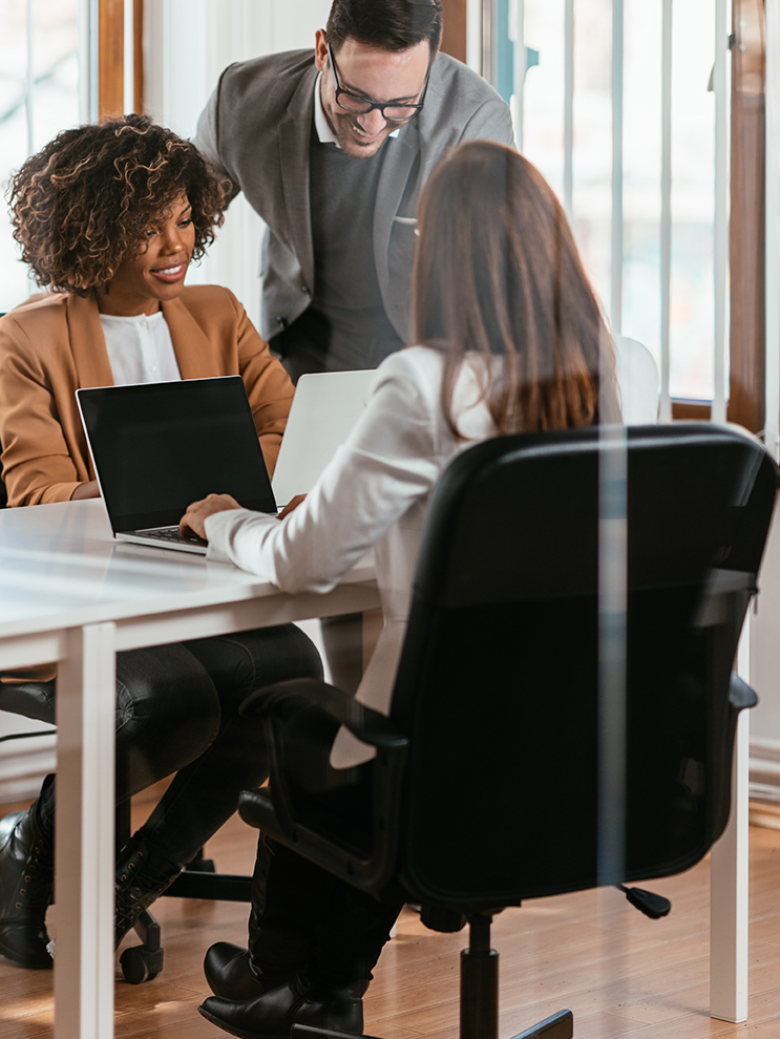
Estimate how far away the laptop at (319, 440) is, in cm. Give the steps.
Edge pixels: (323, 372), (288, 502)
Physical size: about 20.3 cm
Apparent size = sqrt((323 - 288)^2 + (502 - 372)^2) = 135 px
Focal length: about 3280 px
Depth = focal length * physical size / apparent size = 3280 * 20.3 / 135 = 493.2 cm
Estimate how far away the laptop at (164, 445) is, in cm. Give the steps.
Edge pixels: (93, 461), (258, 438)
Physical size: about 25.4 cm
Apparent size = sqrt((258 - 93)^2 + (461 - 438)^2) = 167 px
Depth = focal length * physical size / apparent size = 3280 * 25.4 / 167 = 498.9 cm
